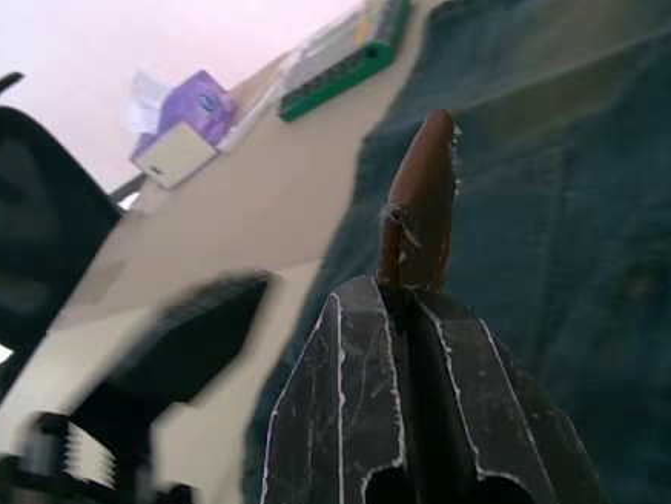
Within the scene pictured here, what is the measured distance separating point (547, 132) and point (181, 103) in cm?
51.7

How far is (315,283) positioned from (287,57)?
44.9 cm

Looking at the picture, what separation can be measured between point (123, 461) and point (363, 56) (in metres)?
0.437

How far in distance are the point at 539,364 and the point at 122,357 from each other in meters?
0.148

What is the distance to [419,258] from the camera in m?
0.089

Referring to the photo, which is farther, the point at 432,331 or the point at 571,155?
the point at 571,155

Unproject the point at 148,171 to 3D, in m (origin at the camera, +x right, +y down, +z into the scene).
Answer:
(-0.228, -0.099, 0.730)

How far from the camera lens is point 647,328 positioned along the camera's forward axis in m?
0.199

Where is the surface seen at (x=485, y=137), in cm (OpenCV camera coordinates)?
(8.5, -6.5, 33.7)

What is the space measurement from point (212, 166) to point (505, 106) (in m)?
0.431

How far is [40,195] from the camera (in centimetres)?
104.2

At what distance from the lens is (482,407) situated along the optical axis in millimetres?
65

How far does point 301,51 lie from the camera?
661mm

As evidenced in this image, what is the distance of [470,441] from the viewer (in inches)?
2.40

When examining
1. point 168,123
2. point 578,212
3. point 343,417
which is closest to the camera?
point 343,417

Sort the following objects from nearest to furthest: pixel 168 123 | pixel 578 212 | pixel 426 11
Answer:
pixel 578 212, pixel 426 11, pixel 168 123

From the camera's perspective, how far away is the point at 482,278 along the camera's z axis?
0.901 feet

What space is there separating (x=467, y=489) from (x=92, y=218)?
1.059 m

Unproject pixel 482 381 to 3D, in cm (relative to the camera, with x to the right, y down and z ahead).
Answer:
(1.7, 1.5, 6.8)

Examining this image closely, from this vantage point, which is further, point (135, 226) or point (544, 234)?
point (135, 226)

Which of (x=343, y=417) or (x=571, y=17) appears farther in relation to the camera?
(x=571, y=17)

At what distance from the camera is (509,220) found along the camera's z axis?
0.934 feet

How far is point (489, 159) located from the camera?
1.062 feet
